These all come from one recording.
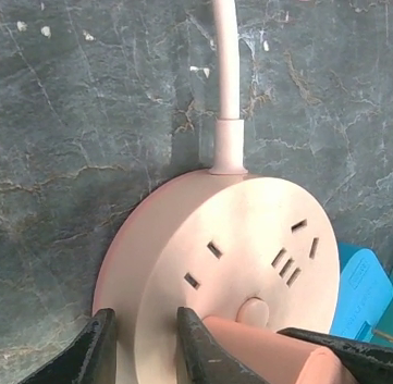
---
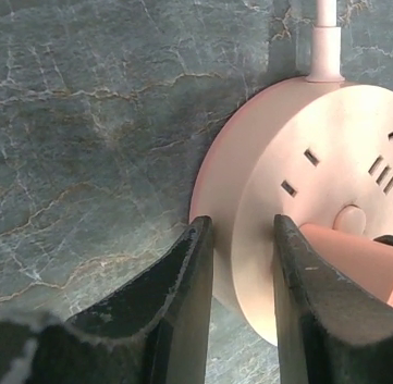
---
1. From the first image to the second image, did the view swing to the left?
Yes
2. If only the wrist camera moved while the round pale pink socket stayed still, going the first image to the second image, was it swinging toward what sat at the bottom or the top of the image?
The bottom
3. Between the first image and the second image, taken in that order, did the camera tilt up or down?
Down
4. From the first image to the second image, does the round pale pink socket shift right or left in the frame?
Right
